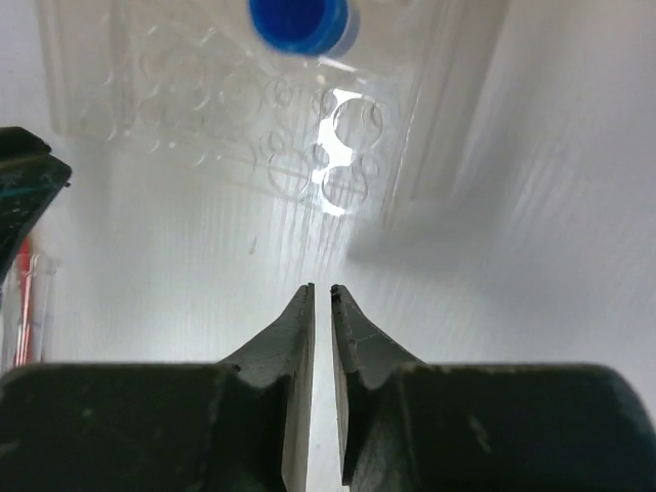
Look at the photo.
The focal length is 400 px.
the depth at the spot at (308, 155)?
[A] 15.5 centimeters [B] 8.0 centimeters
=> A
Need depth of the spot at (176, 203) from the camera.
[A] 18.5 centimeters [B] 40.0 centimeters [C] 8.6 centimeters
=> A
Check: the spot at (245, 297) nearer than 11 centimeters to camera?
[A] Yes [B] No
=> B
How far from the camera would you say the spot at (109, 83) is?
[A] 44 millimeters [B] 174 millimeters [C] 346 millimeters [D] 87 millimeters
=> B
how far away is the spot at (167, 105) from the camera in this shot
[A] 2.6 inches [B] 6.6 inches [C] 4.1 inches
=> B
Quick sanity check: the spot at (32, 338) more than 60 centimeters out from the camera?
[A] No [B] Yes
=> A
